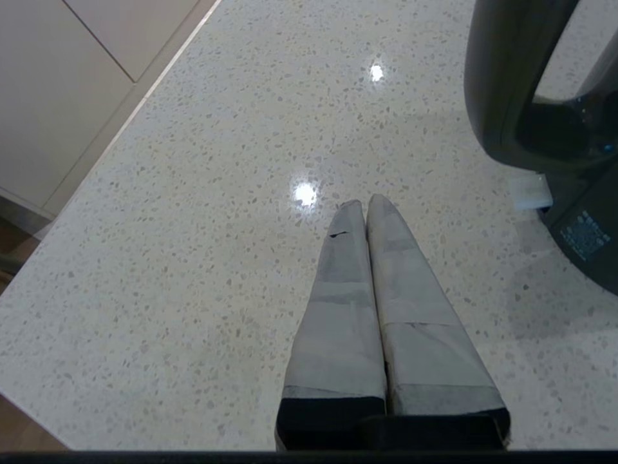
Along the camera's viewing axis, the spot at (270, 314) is 248 millimeters out.
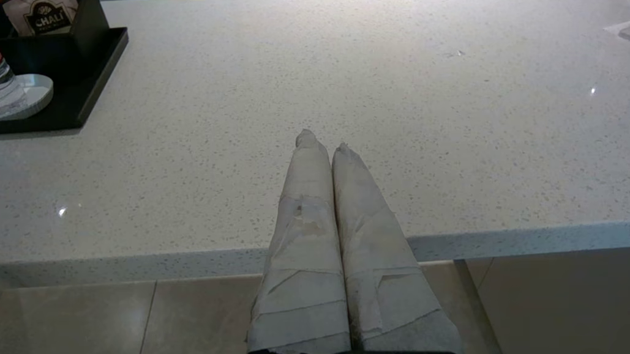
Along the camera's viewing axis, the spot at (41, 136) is 454 millimeters out.
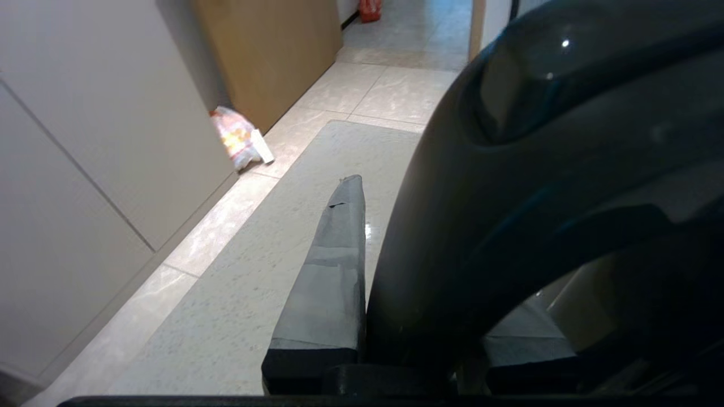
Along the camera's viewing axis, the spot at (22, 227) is 1029 millimeters out.
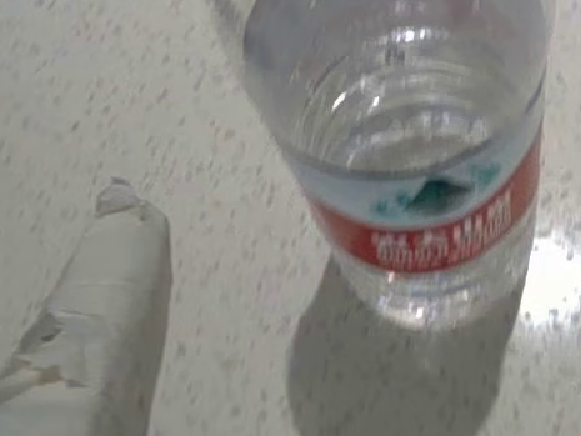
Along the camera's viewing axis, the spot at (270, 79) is 142 millimeters out.
